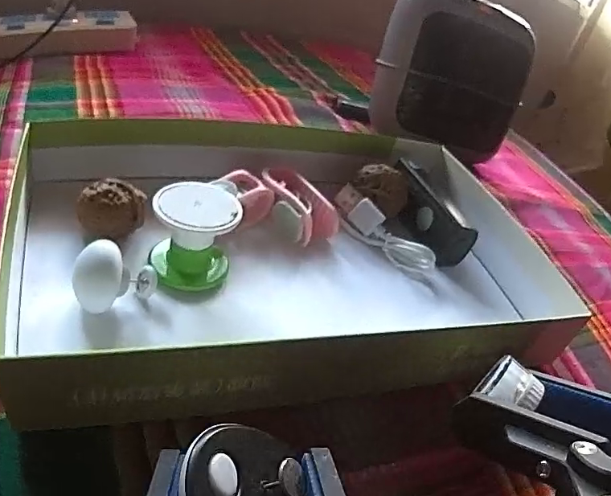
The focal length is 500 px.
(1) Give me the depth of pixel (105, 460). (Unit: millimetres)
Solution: 130
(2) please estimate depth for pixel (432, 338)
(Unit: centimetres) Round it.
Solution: 16
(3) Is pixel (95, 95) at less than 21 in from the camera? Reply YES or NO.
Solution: YES
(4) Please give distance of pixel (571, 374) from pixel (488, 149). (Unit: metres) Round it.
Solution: 0.21
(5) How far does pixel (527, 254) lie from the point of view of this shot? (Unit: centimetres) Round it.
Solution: 25
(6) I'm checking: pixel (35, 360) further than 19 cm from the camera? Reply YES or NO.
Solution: NO
